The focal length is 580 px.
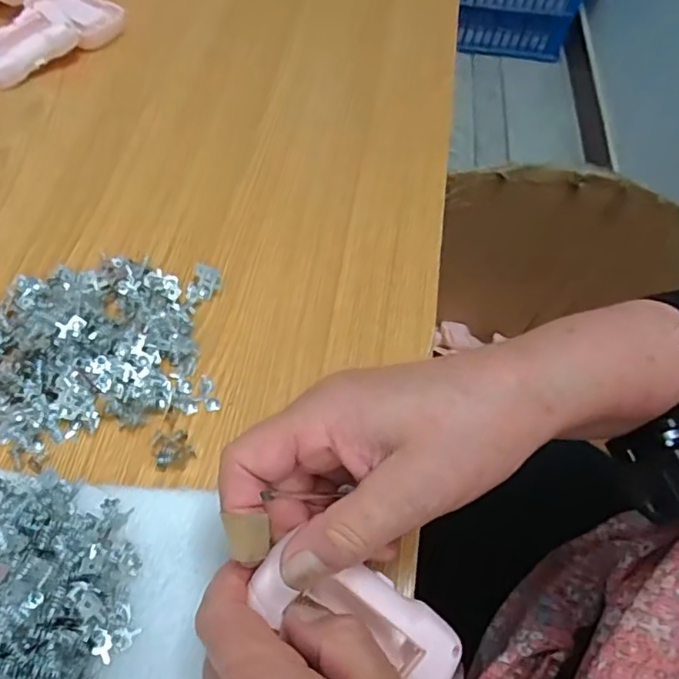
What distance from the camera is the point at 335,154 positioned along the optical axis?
0.503 meters

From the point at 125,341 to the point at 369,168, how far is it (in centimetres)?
25.0

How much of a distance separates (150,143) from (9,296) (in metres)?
0.191

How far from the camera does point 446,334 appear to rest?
1.293m

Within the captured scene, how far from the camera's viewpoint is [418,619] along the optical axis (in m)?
0.227

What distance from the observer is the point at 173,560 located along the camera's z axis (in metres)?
0.266

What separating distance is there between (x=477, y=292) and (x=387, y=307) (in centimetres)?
88.3

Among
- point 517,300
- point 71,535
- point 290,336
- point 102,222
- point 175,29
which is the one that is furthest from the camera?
point 517,300

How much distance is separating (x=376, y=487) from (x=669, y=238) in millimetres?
1036

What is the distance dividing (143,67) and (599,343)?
500mm

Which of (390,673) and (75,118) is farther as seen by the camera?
(75,118)

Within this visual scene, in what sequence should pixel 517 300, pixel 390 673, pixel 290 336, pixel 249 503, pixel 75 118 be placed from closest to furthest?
pixel 390 673
pixel 249 503
pixel 290 336
pixel 75 118
pixel 517 300

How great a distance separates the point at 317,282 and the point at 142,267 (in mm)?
116

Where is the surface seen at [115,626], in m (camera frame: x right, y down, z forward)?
(-0.101, 0.130, 0.239)

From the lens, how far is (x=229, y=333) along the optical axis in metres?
0.368

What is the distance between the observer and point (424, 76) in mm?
596

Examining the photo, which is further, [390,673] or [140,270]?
[140,270]

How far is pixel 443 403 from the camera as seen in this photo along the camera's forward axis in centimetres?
22.0

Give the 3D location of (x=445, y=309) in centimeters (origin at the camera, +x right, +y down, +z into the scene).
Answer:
(21.3, -5.4, 128.6)

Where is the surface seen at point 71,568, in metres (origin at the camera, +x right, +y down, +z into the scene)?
(-0.121, 0.104, 0.240)

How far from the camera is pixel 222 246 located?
0.411 m

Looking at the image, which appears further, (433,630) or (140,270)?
(140,270)

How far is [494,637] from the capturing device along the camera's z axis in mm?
375
